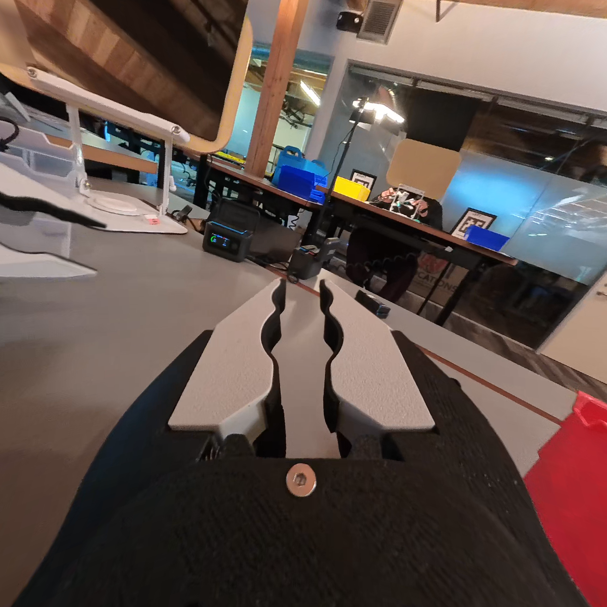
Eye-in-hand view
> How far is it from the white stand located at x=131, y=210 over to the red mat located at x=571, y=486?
roughly 62.8 centimeters
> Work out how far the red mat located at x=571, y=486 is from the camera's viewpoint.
Close to 13.8 centimeters.
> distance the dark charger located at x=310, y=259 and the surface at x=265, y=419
Around 42.2 centimeters.
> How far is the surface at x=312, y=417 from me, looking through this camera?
Close to 20.8 centimeters.
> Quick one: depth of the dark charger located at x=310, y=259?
The dark charger located at x=310, y=259 sits about 47.8 centimeters away.
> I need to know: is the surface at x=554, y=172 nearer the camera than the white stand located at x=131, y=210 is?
No.
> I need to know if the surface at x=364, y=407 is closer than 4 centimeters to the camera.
No.
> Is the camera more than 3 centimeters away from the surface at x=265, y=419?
Yes.
